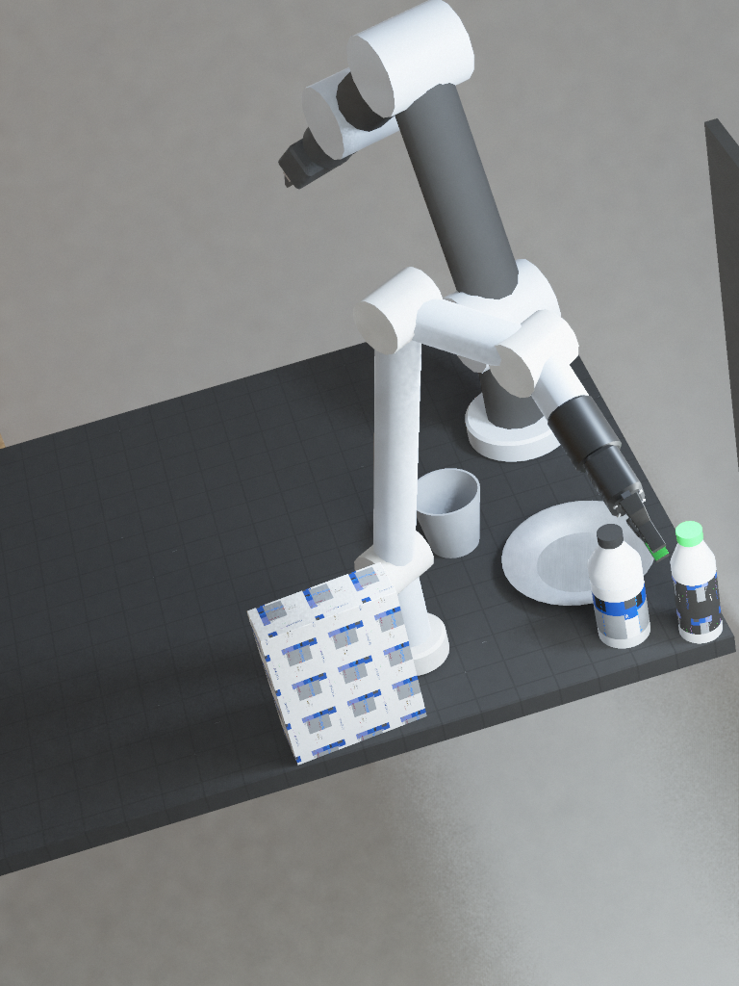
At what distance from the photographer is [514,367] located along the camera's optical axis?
212.0 centimetres

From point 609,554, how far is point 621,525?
22.7cm

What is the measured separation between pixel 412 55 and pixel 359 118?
278 millimetres

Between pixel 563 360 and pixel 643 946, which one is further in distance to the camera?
pixel 643 946

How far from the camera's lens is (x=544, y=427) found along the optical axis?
9.185 feet

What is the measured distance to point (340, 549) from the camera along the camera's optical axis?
274.3cm

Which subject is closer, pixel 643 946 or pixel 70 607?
pixel 70 607

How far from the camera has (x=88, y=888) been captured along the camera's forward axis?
3.601 m

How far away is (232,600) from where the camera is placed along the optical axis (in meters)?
2.706

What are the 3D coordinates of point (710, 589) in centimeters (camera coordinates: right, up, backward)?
(39.3, -11.2, -244.5)

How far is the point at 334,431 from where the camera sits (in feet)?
9.627

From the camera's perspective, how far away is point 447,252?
2.683 meters

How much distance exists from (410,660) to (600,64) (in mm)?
3282

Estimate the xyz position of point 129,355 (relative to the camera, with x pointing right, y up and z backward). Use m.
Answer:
(-0.543, 0.310, -4.795)

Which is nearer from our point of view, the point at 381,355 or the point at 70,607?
the point at 381,355

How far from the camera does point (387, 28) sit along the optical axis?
100.84 inches

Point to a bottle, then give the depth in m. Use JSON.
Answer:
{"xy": [696, 585], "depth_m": 2.434}

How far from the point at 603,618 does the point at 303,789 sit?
1307 mm
